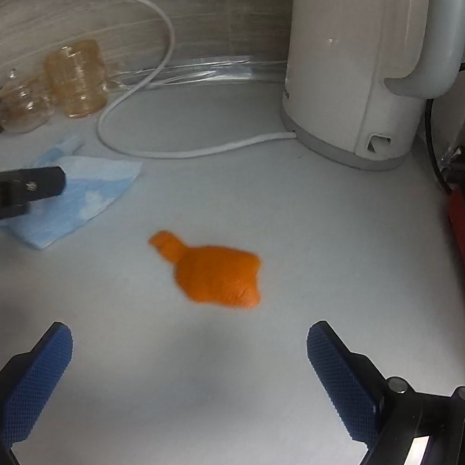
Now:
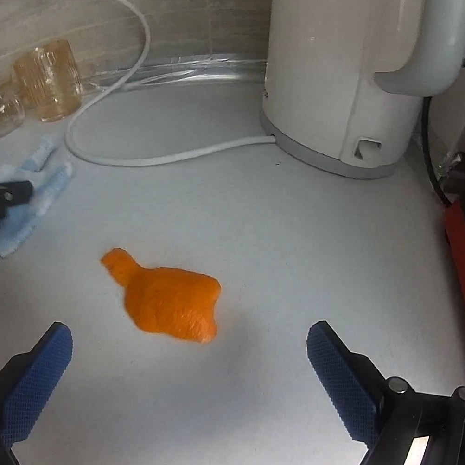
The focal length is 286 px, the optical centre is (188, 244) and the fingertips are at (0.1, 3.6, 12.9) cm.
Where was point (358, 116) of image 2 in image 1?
[371, 114]
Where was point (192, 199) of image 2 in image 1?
[226, 188]
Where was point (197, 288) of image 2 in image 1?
[242, 262]
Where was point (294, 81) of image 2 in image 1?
[313, 83]
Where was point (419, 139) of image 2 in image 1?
[423, 135]
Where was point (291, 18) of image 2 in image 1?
[311, 26]
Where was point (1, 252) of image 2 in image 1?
[38, 244]
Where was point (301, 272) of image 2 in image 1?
[327, 253]
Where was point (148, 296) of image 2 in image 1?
[198, 269]
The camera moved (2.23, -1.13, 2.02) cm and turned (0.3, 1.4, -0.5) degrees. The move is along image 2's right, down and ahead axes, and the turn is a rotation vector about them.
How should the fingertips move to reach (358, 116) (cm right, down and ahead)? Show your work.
In image 1: (371, 114)
Lens distortion: too large to triangulate
Estimated depth ~ 15.6 cm
Right of the camera ~ 11.6 cm
Down from the camera ~ -8.8 cm
From the fingertips = (right, down, depth) - fingertips = (11.6, -8.8, 15.6) - (0.1, 3.6, 12.9) = (11.5, -12.4, 2.7) cm
Between the fingers? no
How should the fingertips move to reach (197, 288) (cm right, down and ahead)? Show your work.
In image 1: (242, 262)
Lens distortion: small
Corrected for the turn = (242, 262) rotated by (-0.3, -1.4, 0.5) degrees = (235, 264)
Shift in x = 235 - 197 = 38 px
Pixels from centre = 235 - 188 = 47 px
Depth = (focal length * move right - pixels from centre * move ahead) / shift = (286 * 2.23 - 47 * 2.02) / 38 = (637.78 - 94.94) / 38 = 542.84 / 38 = 14.3 cm
Right of the camera = (x - centre x) * depth / focal length = (197 - 188) * 14.3 / 286 = 0.5 cm
Down from the camera = (y - centre y) * depth / focal length = (288 - 244) * 14.3 / 286 = 2.2 cm
From the fingertips = (right, down, depth) - fingertips = (0.5, 2.2, 14.3) - (0.1, 3.6, 12.9) = (0.4, -1.4, 1.4) cm
Between the fingers? no
